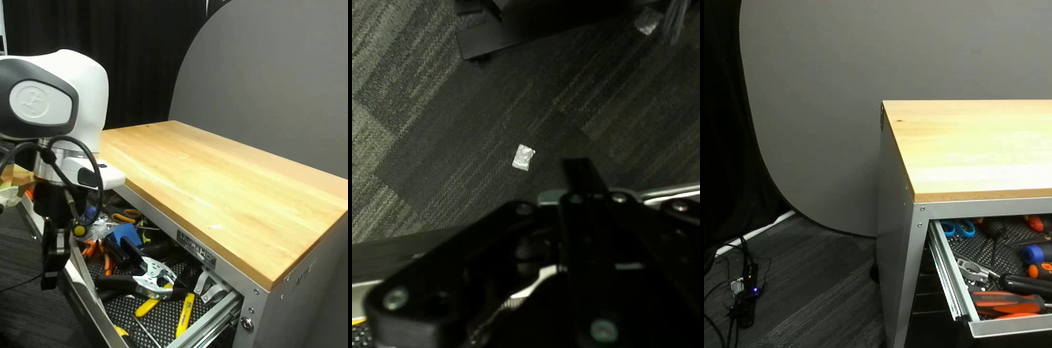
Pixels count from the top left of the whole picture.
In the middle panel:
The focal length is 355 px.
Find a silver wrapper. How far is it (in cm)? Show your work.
Location: (523, 157)
Edges: (519, 169), (528, 146)
Size in pixels = sqrt((528 - 519)^2 + (169 - 146)^2) = 25 px
Real size ≈ 7.1 cm
Distance from the camera = focal length * real size / size in pixels = 355 * 7.1 / 25 = 100.8 cm
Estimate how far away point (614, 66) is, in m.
0.944
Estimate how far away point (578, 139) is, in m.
0.989
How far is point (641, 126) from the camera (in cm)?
95.5
